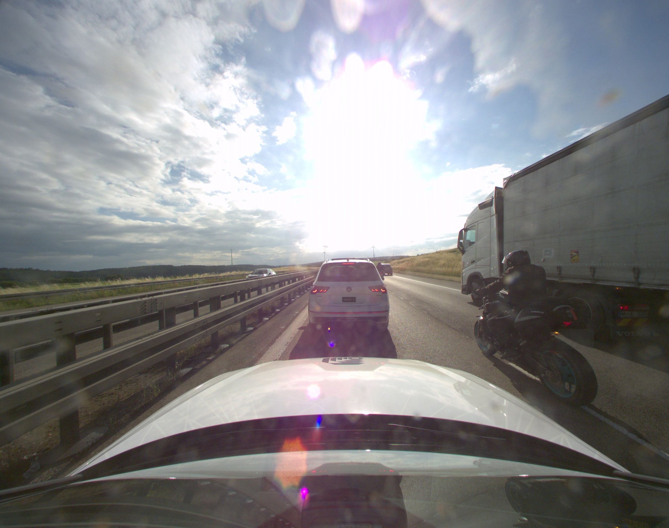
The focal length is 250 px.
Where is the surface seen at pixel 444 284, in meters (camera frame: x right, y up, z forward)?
(7.73, -1.58, 18.35)

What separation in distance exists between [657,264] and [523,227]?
9.66ft

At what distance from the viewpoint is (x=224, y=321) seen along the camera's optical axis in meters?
4.52

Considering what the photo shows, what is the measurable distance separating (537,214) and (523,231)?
0.57 m

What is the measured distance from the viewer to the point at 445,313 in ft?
24.2

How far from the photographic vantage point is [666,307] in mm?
4295

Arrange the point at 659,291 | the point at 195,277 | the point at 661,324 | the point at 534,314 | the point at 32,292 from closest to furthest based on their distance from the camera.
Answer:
the point at 534,314 < the point at 661,324 < the point at 659,291 < the point at 32,292 < the point at 195,277

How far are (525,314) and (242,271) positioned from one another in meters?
42.3

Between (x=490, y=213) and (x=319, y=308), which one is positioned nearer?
(x=319, y=308)

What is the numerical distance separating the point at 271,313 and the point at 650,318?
28.6 feet

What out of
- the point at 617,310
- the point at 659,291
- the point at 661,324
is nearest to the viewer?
the point at 617,310

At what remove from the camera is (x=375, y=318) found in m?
5.03

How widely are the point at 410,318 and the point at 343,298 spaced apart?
101 inches

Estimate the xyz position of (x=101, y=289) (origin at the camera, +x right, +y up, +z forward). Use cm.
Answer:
(-1599, -177, 1686)

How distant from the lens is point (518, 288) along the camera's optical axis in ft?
9.56

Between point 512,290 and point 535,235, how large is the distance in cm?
430

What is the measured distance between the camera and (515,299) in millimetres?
3091

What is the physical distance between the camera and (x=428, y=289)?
14.7 meters

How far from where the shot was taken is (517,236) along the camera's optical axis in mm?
6725

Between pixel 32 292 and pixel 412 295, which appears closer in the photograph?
pixel 412 295

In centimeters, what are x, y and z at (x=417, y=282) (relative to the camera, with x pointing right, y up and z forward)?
(660, -162, 2100)

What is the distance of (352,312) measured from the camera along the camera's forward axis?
5.01m

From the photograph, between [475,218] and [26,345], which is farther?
[475,218]
